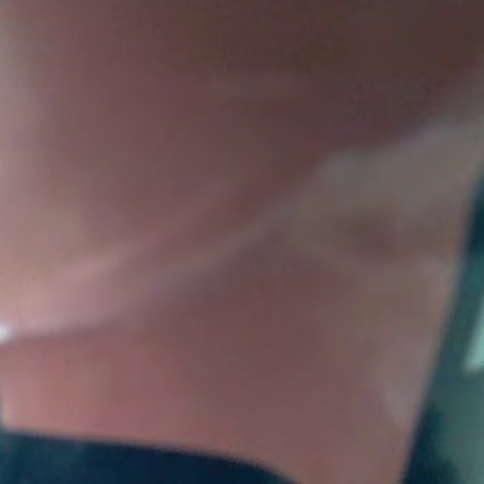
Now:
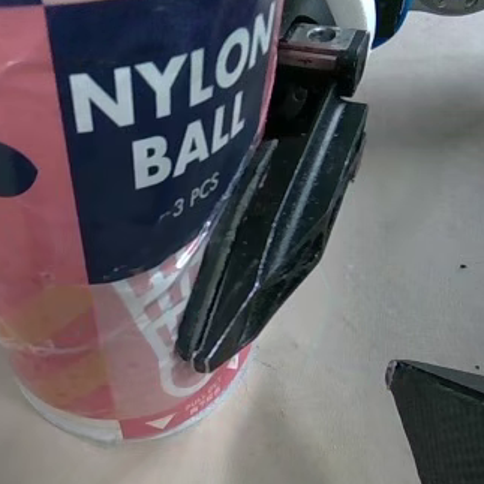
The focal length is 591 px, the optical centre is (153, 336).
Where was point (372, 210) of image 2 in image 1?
hidden
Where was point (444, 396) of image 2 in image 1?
on the gripper
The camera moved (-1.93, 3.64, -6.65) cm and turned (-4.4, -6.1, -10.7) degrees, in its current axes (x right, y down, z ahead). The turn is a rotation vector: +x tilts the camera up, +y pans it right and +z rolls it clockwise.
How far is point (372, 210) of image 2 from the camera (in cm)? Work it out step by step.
In image 1: hidden, so can't triangulate
Depth ≈ 18.8 cm
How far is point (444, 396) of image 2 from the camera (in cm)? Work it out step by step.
In image 1: it moves with the camera, so can't triangulate
Depth ≈ 8.6 cm
